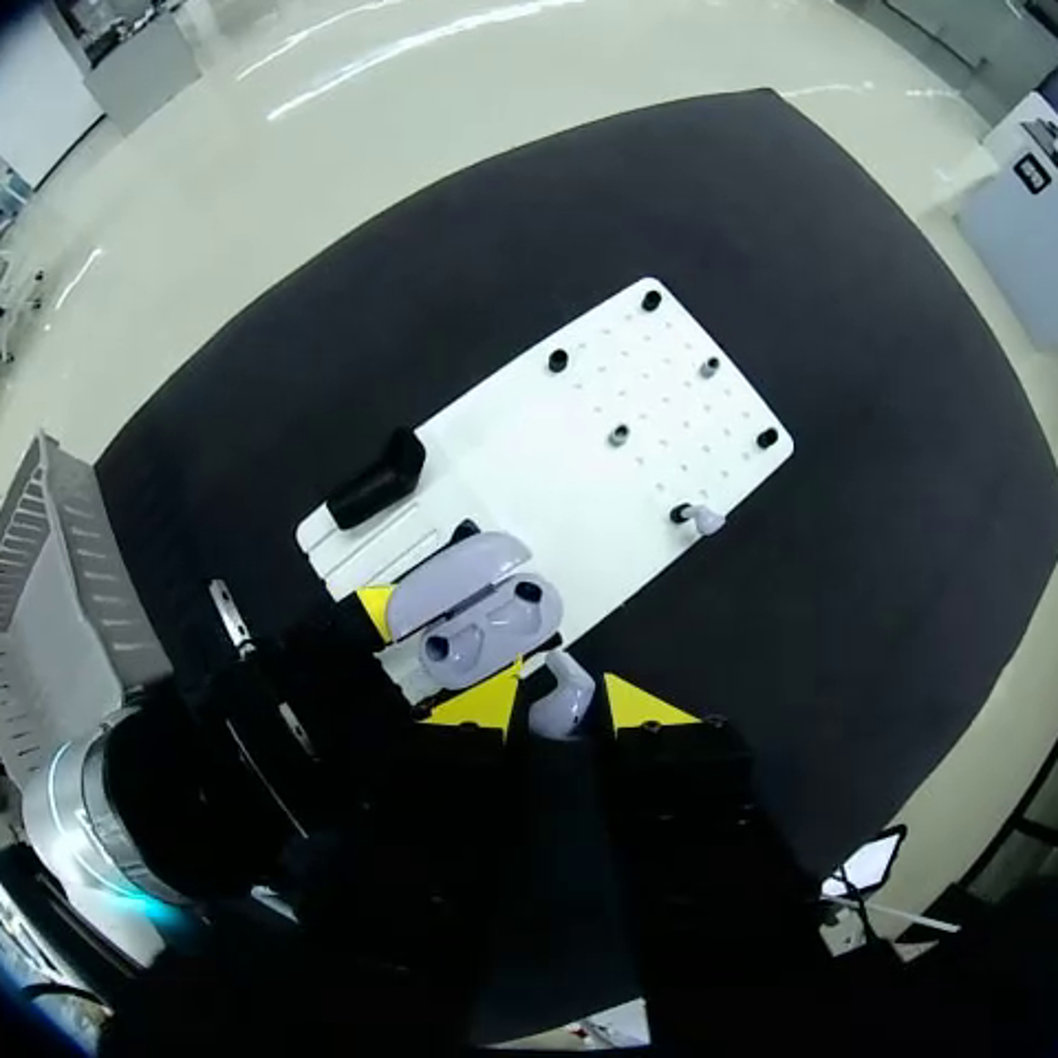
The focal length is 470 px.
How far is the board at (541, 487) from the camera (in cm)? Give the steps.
True span: about 15.6 cm
Opposite edges: (467, 396), (629, 596)
Span in pixels = sqrt((629 - 467)^2 + (596 - 396)^2) = 257 px
Depth = focal length * true span / span in pixels = 470 * 15.6 / 257 = 28.5 cm
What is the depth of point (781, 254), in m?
0.322
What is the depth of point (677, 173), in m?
0.324
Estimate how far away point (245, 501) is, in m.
0.258
